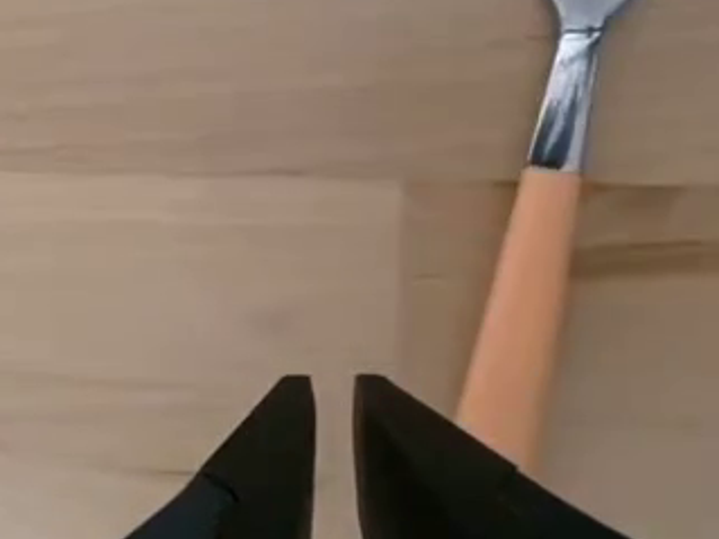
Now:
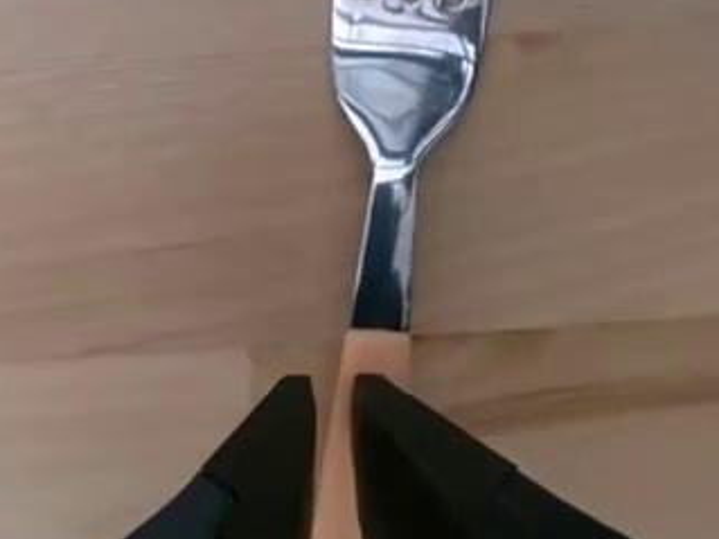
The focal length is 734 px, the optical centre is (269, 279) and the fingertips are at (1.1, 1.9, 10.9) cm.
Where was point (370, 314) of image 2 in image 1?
[543, 160]
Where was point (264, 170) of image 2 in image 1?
[463, 26]
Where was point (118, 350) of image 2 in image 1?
[310, 173]
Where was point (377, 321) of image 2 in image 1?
[550, 164]
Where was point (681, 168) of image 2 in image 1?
out of view
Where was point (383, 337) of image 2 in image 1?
[550, 178]
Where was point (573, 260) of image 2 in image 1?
out of view
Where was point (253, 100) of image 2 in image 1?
out of view
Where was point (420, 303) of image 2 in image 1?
[590, 150]
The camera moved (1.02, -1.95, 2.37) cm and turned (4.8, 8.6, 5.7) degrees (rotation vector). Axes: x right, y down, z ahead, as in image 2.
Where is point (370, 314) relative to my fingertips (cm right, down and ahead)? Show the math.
Same point in image 1: (543, 160)
Lens distortion: small
Corrected for the turn = (543, 160) rotated by (-4.8, -8.6, -5.7) degrees = (412, 206)
Disparity in y = 206 - 314 = -108 px
Pixels from centre = 206 - 279 = -73 px
Depth = (focal length × move down - pixels from centre × move ahead) / disparity = (734 × (-1.95) - (-73) × 2.37) / (-108) = (-1431.3 - (-173.01)) / (-108) = -1258.29 / (-108) = 11.7 cm
Right of the camera = (x - centre x) × depth / focal length = (370 - 269) × 11.7 / 734 = 1.6 cm
Down from the camera = (y - centre y) × depth / focal length = (314 - 279) × 11.7 / 734 = 0.6 cm
From the fingertips = (right, down, depth) - fingertips = (1.6, 0.6, 11.7) - (1.1, 1.9, 10.9) = (0.5, -1.3, 0.8) cm
Between the fingers? maybe
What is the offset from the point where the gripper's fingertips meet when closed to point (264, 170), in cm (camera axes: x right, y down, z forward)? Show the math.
Same point in image 1: (463, 26)
Lens distortion: small
Corrected for the turn = (463, 26) rotated by (-4.8, -8.6, -5.7) degrees = (324, 87)
Disparity in y = 87 - 170 = -83 px
Pixels from centre = 87 - 279 = -192 px
Depth = (focal length × move down - pixels from centre × move ahead) / disparity = (734 × (-1.95) - (-192) × 2.37) / (-83) = (-1431.3 - (-455.04)) / (-83) = -976.26 / (-83) = 11.8 cm
Right of the camera = (x - centre x) × depth / focal length = (264 - 269) × 11.8 / 734 = -0.1 cm
Down from the camera = (y - centre y) × depth / focal length = (170 - 279) × 11.8 / 734 = -1.8 cm
From the fingertips = (right, down, depth) - fingertips = (-0.1, -1.8, 11.8) - (1.1, 1.9, 10.9) = (-1.2, -3.7, 0.9) cm
Between the fingers? no
